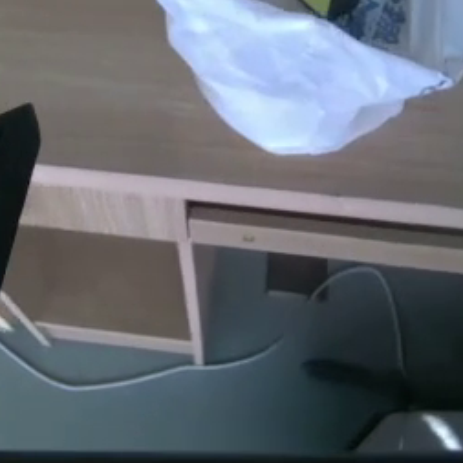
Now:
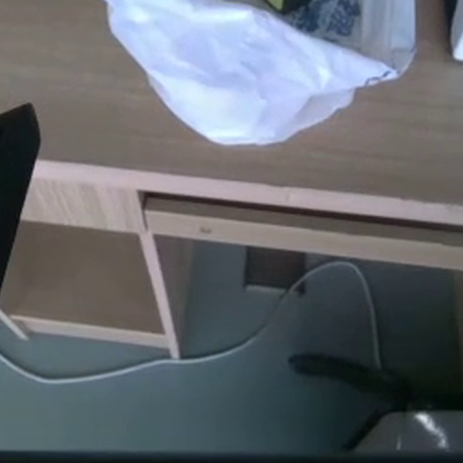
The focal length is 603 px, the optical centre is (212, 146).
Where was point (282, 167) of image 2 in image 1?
[334, 176]
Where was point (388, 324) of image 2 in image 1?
[412, 330]
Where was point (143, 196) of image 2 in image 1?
[189, 205]
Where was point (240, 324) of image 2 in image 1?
[263, 330]
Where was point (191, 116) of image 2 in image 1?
[248, 126]
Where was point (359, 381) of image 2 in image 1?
[384, 387]
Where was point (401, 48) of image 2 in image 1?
[454, 57]
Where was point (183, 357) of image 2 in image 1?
[207, 363]
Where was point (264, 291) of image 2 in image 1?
[286, 297]
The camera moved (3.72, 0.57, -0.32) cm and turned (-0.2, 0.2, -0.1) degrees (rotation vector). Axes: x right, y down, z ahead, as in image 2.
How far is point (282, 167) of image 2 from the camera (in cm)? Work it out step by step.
Match in image 1: (334, 176)
Lens distortion: small
Corrected for the turn = (334, 176) rotated by (0.2, -0.2, 0.1) degrees = (332, 174)
Parallax in x = 332 - 282 = 50 px
Pixels from centre = 332 - 212 = 120 px
Depth = (focal length × move right - pixels from centre × move ahead) / parallax = (603 × 3.72 - 120 × (-0.32)) / 50 = (2243.16 - (-38.4)) / 50 = 2281.56 / 50 = 45.6 cm
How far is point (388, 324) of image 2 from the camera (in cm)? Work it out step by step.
Match in image 1: (412, 330)
Lens distortion: small
Corrected for the turn = (412, 330) rotated by (0.2, -0.2, 0.1) degrees = (409, 328)
Parallax in x = 409 - 388 = 21 px
Pixels from centre = 409 - 212 = 197 px
Depth = (focal length × move right - pixels from centre × move ahead) / parallax = (603 × 3.72 - 197 × (-0.32)) / 21 = (2243.16 - (-63.04)) / 21 = 2306.2 / 21 = 109.8 cm
